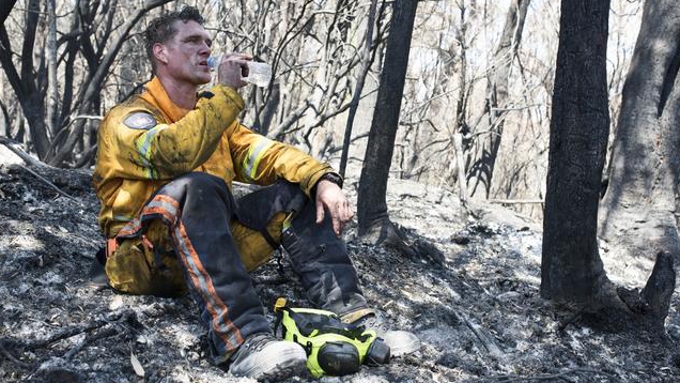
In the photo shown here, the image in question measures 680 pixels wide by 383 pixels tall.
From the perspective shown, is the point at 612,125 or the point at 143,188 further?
the point at 612,125

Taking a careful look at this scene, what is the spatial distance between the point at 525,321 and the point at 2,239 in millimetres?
2825

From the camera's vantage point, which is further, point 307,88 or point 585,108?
point 307,88

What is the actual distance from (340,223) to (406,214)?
4.23 metres

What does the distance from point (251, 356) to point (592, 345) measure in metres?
2.28

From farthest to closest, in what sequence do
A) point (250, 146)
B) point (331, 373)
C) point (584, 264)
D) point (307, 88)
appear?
1. point (307, 88)
2. point (584, 264)
3. point (250, 146)
4. point (331, 373)

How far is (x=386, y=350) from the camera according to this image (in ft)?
11.2

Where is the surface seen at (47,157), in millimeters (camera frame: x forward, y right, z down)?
(7301, -2602, -300)

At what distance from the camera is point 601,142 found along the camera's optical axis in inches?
180

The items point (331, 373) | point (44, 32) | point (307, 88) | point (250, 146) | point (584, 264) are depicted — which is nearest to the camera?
point (331, 373)

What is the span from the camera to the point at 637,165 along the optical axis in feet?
24.1

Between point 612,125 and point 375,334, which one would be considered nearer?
point 375,334

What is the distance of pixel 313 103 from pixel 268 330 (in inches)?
201

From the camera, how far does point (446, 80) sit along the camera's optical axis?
1141cm

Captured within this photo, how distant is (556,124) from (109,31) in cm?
538

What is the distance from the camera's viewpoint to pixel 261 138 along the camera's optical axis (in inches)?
157

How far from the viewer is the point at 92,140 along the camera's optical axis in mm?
8098

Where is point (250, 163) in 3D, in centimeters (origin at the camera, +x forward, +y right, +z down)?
(396, -43, -14)

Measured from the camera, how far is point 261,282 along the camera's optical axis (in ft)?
13.8

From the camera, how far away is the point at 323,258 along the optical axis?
3687 millimetres

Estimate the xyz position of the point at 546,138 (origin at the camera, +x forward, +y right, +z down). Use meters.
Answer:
(18.09, 4.56, -1.17)

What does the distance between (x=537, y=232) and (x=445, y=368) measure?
151 inches

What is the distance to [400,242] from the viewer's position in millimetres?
5440
